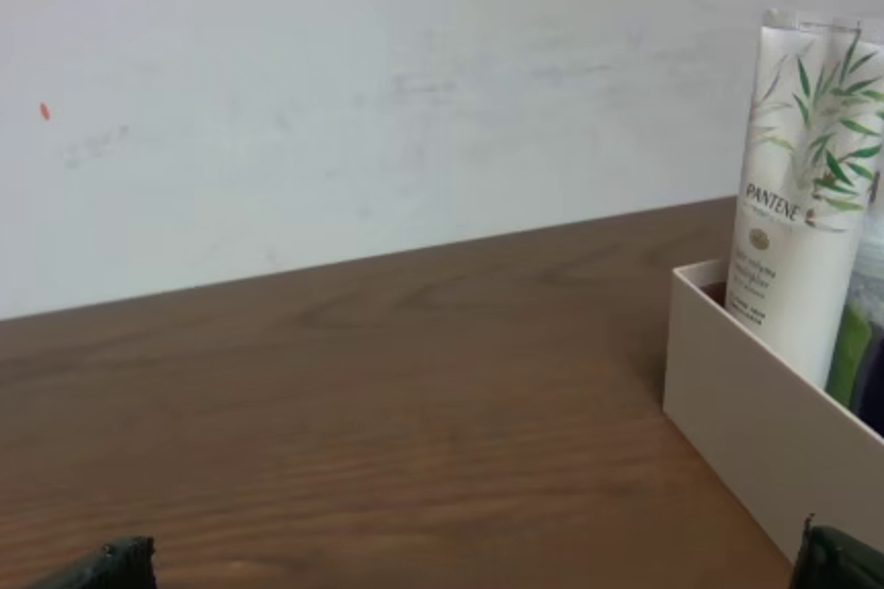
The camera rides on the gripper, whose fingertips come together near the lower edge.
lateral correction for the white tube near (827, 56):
right
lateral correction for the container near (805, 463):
right
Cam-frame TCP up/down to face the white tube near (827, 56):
up
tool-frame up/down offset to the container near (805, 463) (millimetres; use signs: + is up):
-90
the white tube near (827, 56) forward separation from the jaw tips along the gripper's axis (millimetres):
188
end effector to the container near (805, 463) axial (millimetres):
141
